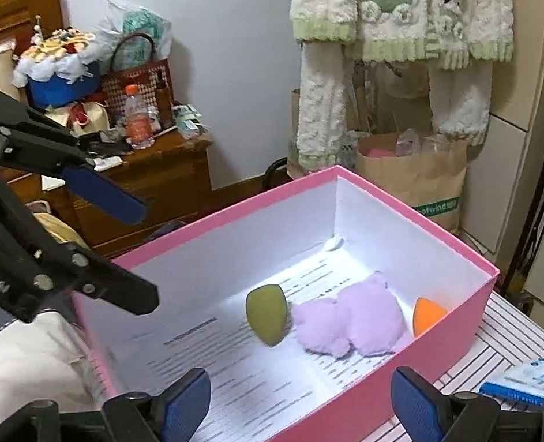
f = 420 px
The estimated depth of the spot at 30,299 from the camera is 13.6 centimeters.
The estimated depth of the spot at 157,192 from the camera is 113.3 centimeters.
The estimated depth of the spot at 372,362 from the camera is 36.5 centimeters.
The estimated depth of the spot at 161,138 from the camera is 112.7 centimeters.
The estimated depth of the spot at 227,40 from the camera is 137.5 centimeters.
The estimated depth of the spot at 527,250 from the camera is 104.7 centimeters.
